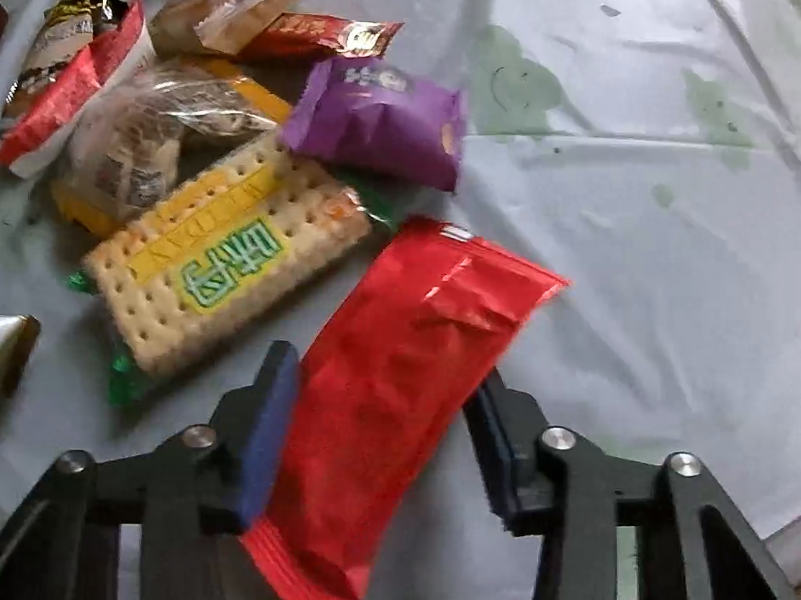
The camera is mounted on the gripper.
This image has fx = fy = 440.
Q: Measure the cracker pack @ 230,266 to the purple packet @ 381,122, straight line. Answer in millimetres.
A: About 64 millimetres apart.
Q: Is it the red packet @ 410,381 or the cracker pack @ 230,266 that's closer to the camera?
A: The red packet is the nearer one.
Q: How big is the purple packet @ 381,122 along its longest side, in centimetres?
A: Roughly 5.7 centimetres.
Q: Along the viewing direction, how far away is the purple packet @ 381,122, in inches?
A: Roughly 5.3 inches.
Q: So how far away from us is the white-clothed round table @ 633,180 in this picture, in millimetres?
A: I'd estimate 158 millimetres.
